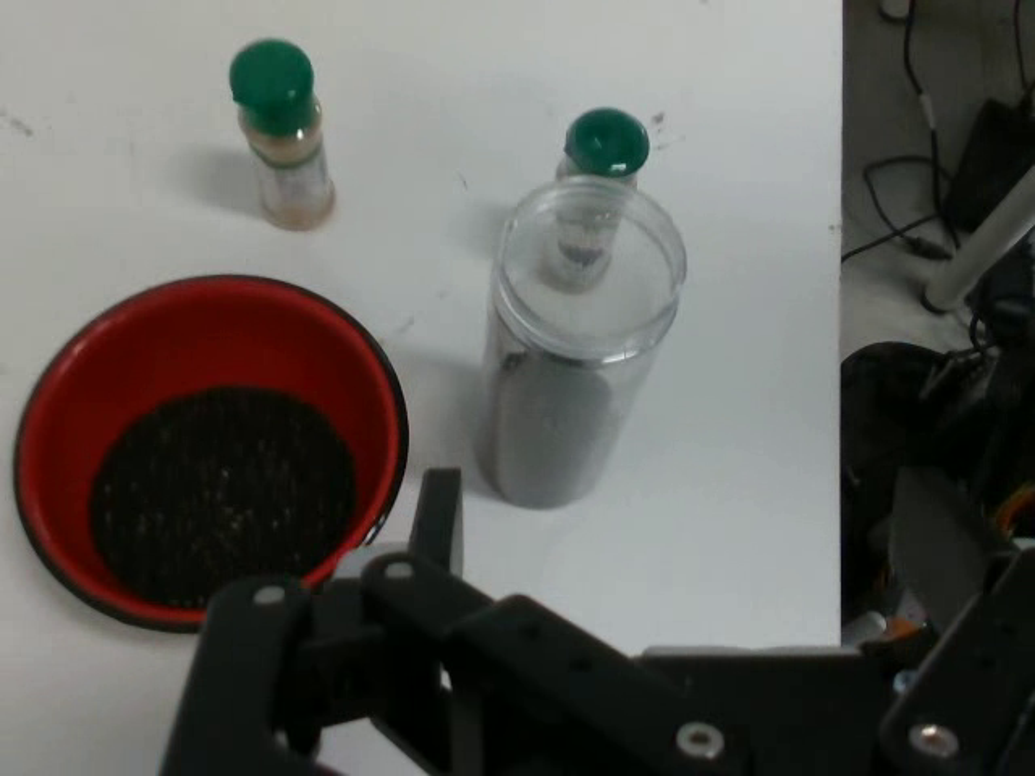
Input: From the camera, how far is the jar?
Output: roughly 31.2 centimeters
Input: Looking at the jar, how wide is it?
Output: roughly 5.8 centimeters
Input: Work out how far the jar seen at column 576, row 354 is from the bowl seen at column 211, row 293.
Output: roughly 19.7 centimeters
